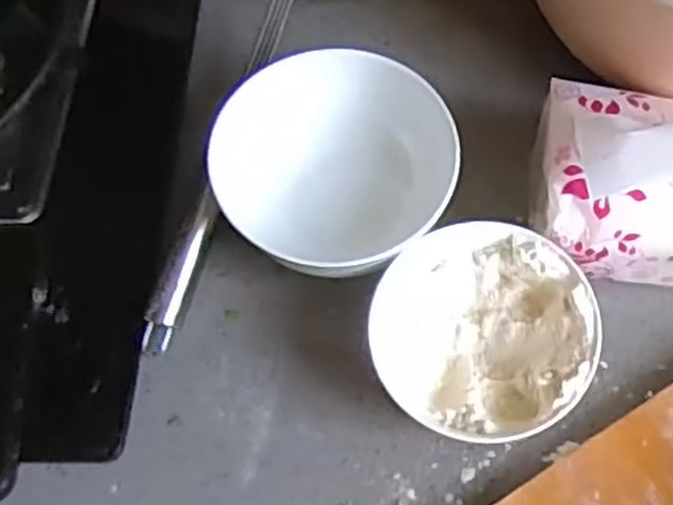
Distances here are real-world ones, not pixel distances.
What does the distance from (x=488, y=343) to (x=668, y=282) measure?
0.114m

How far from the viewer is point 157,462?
440mm

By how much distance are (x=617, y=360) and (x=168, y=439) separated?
9.89 inches

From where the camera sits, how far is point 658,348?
42.4cm

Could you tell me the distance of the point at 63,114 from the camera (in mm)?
521

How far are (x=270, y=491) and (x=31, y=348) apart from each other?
151mm

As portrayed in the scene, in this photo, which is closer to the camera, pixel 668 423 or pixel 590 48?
pixel 668 423

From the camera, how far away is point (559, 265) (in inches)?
15.44

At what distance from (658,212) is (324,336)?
0.642ft

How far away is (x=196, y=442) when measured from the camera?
44.2cm

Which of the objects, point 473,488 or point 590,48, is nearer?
point 473,488

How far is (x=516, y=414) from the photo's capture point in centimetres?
39.4

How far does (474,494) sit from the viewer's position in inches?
16.04

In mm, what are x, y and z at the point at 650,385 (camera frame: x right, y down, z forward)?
(176, 75, 416)

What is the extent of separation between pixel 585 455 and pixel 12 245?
1.111 ft

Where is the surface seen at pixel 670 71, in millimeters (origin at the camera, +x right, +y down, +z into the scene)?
(188, -102, 420)

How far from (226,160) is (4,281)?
0.469 feet

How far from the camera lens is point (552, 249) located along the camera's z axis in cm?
39.4

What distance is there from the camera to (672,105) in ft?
1.309

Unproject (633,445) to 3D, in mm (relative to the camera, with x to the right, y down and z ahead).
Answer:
(154, 100, 385)
